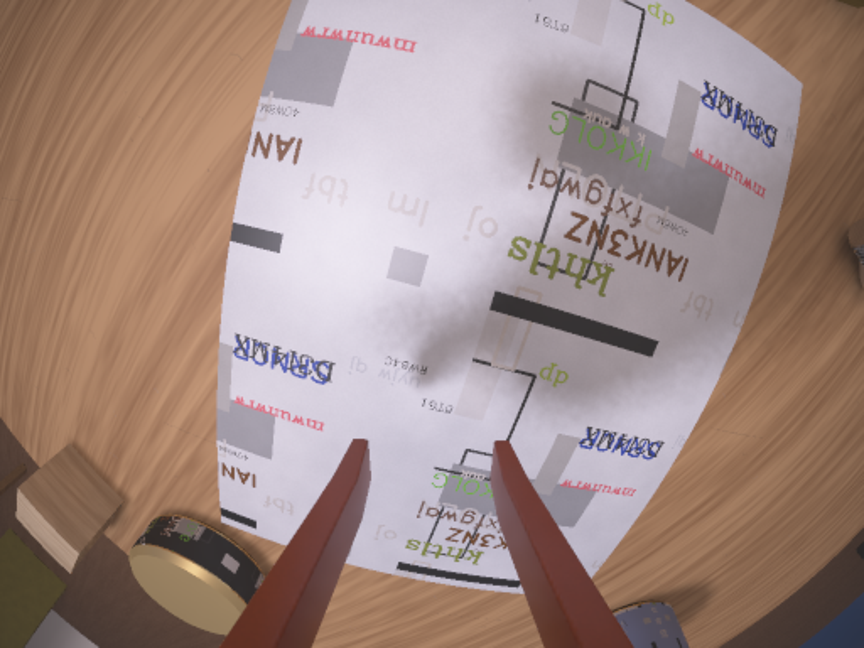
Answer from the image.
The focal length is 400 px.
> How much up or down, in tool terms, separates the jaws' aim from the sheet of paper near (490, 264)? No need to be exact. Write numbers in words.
forty-seven millimetres up
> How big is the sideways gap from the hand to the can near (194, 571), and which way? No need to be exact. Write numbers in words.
one hundred twenty-one millimetres left
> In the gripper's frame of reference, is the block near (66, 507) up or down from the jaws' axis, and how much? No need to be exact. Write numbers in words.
seventy-nine millimetres down
